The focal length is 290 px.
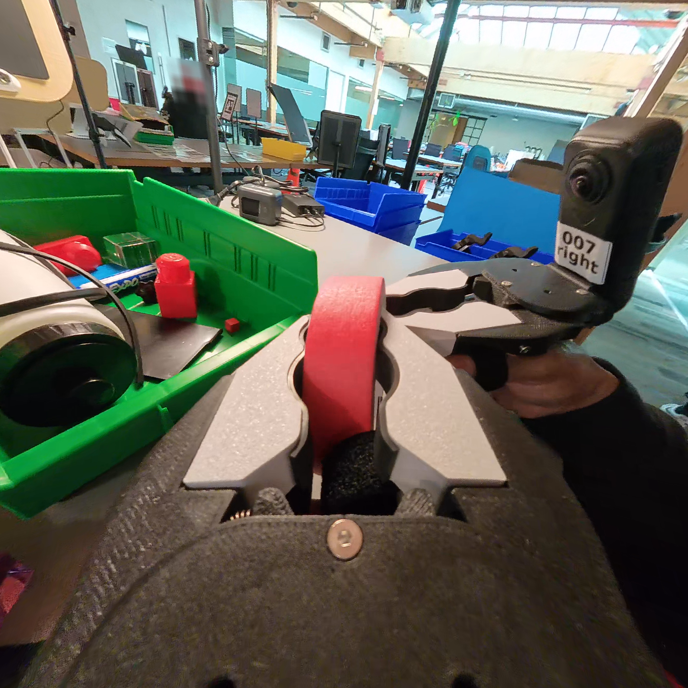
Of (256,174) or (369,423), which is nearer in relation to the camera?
(369,423)

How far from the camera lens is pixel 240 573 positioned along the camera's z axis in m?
0.046

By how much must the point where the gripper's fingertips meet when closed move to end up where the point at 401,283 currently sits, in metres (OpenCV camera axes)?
(0.039, -0.026, 0.048)

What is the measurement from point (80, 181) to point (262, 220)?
305 mm

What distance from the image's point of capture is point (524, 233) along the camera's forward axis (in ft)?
2.331

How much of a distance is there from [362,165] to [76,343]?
107.94 inches

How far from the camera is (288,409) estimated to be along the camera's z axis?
0.080 m

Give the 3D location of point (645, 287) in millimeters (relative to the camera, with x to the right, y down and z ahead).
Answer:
(3945, -737, 3772)

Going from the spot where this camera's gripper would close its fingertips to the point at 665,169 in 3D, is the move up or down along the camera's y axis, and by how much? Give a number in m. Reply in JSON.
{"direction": "up", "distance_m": 0.064}

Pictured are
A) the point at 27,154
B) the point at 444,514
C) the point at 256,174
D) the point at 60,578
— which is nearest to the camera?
the point at 444,514

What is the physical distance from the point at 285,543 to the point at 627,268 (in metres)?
0.223

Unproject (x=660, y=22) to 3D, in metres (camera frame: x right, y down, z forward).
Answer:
(3.973, -4.036, 3.623)

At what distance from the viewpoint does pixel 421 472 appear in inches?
2.58

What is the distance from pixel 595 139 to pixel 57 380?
1.011 feet

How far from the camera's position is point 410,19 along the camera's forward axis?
454.7cm

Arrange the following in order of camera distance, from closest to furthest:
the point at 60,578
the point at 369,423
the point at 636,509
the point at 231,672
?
the point at 231,672, the point at 369,423, the point at 60,578, the point at 636,509

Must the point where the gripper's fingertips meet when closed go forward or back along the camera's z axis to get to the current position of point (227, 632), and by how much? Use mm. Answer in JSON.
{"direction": "back", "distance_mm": 111}

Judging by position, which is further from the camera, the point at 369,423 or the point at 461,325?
the point at 461,325

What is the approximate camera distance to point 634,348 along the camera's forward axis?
236.1 cm

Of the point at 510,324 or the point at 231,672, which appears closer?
the point at 231,672

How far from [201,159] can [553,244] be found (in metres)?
1.827

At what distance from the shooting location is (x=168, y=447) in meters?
0.071

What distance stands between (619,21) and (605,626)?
686.3 cm

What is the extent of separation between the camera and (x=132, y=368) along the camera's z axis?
0.198 m

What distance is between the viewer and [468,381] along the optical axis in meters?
0.089

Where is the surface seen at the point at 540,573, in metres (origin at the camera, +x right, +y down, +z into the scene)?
(0.031, 0.036, 0.046)

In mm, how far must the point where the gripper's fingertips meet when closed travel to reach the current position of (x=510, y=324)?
92
